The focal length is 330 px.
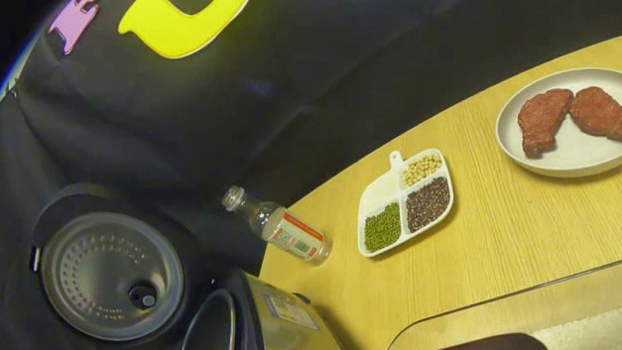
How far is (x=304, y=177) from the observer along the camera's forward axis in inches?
30.48

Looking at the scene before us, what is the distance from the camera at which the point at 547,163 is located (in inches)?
11.02

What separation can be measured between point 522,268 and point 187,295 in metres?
0.39

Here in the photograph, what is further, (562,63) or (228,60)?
(228,60)

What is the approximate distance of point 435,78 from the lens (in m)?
0.57

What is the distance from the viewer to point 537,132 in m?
0.31

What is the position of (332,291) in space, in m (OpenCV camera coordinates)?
(0.025, 0.188, 0.439)

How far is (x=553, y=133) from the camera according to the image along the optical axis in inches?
11.49

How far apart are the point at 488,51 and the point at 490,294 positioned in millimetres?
514

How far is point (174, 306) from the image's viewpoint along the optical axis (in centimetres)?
35.0

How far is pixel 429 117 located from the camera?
24.35 inches

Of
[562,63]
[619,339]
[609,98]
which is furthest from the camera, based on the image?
[562,63]

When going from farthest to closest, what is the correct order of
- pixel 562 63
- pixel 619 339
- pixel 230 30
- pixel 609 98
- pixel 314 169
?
pixel 314 169 > pixel 230 30 > pixel 562 63 > pixel 609 98 > pixel 619 339

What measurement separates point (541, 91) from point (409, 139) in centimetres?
26.1

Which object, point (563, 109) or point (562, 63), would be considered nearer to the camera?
point (563, 109)

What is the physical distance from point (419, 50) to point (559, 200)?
1.414ft

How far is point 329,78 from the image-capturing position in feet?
2.04

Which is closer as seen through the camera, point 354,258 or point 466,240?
point 466,240

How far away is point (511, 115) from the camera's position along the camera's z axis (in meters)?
0.36

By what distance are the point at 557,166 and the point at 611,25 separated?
0.49 meters

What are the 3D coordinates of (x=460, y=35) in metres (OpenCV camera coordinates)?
(0.243, -0.316, 0.509)

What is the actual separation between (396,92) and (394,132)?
3.96 inches

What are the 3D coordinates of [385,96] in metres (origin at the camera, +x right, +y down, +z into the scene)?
(0.136, -0.181, 0.618)
